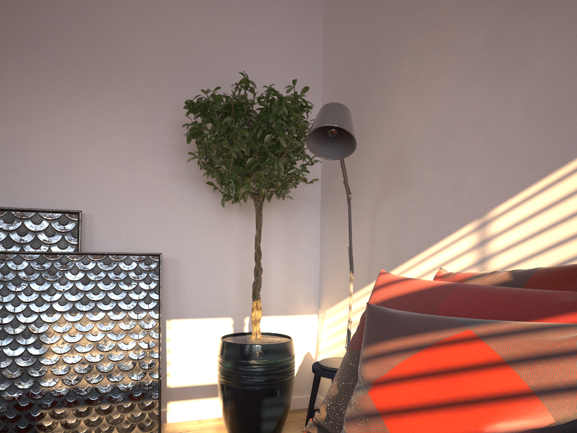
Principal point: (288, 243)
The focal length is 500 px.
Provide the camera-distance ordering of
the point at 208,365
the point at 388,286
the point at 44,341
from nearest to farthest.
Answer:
the point at 388,286, the point at 44,341, the point at 208,365

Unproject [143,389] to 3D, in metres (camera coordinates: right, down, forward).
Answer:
(-0.78, 0.79, 2.70)

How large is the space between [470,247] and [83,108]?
2212 mm

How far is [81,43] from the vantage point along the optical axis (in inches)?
112

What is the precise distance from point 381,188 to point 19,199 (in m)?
1.96

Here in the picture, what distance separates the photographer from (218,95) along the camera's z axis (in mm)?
2581

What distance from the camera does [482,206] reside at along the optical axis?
199 cm

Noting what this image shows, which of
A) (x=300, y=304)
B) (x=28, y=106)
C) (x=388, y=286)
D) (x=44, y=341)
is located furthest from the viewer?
(x=300, y=304)

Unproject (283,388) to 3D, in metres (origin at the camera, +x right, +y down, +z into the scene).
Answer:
(-0.03, 0.78, 2.68)

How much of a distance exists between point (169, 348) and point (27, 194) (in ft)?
3.86

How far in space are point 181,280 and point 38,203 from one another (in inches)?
35.3

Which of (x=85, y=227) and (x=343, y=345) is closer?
(x=85, y=227)

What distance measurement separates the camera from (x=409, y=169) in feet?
8.04

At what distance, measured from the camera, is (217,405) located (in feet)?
10.2

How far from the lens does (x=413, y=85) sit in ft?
7.98

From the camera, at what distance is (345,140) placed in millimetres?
1980

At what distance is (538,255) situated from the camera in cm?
173

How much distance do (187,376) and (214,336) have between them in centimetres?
29

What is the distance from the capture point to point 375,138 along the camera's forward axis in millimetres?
2747

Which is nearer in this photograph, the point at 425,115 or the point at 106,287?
the point at 425,115

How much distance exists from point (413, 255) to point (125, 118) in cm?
182

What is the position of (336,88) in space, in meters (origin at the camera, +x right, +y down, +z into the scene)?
(0.31, -0.99, 3.20)

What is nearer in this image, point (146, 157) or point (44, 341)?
point (44, 341)
